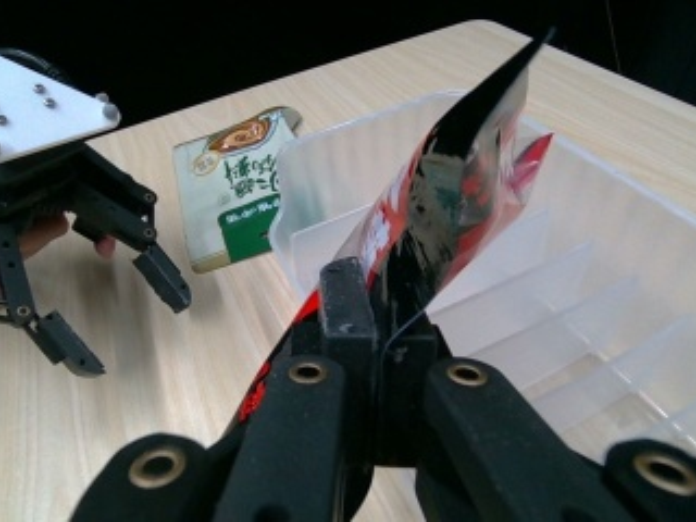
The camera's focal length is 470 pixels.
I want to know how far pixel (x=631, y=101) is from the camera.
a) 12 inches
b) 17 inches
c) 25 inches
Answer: b)
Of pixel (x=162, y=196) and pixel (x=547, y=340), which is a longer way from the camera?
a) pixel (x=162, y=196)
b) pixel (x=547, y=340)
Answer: a)
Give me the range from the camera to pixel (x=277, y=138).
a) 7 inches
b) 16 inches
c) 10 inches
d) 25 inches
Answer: b)
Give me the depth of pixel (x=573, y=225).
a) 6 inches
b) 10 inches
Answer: b)
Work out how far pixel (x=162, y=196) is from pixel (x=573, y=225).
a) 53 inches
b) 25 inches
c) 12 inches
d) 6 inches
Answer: c)
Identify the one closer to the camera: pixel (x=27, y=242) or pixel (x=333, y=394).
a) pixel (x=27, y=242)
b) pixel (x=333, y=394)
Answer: b)
